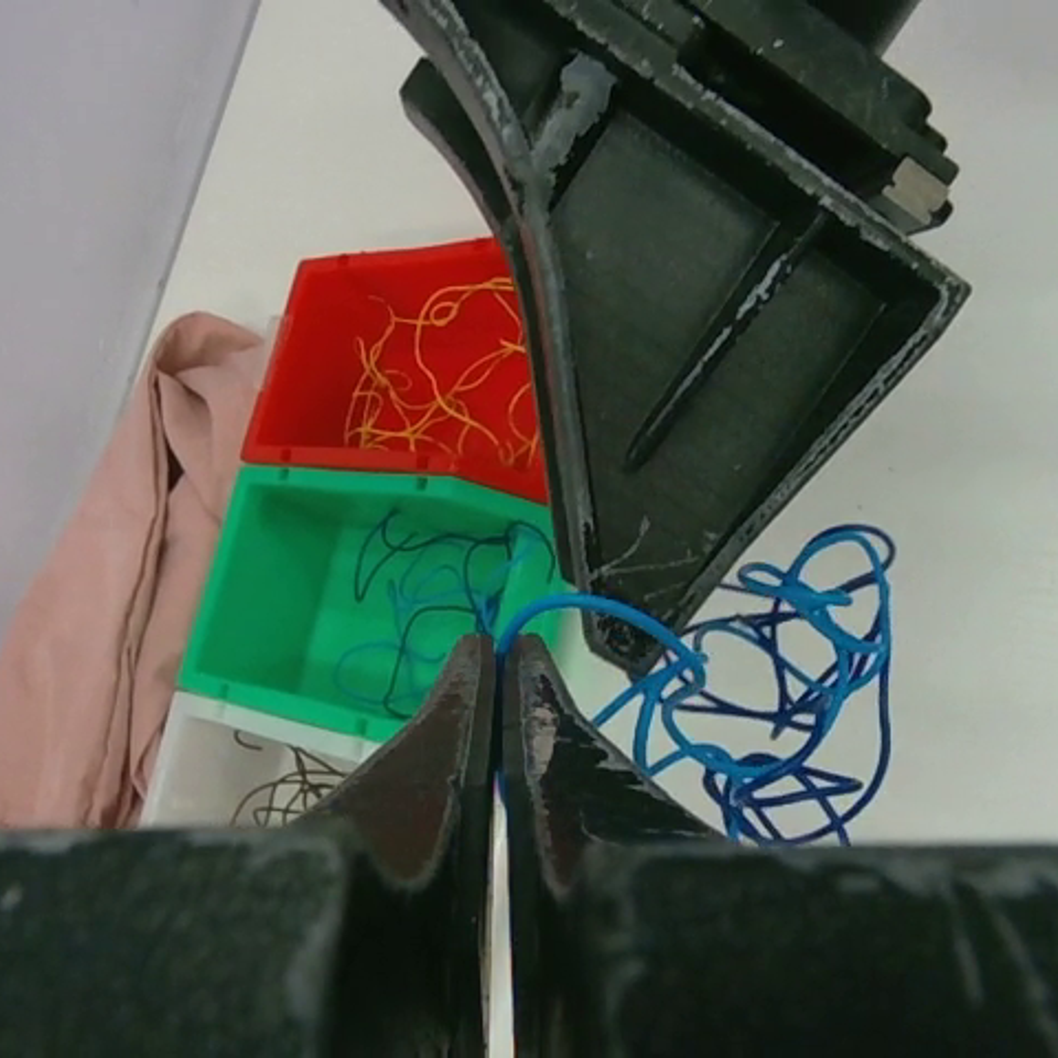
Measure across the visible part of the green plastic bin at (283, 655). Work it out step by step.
Physical size ≈ 12.0 cm
Opposite edges: (343, 732), (419, 476)
Size in pixels = √((419 - 343)² + (732 - 476)²) = 267 px
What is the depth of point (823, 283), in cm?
14.8
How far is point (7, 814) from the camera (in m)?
0.569
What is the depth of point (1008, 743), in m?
0.360
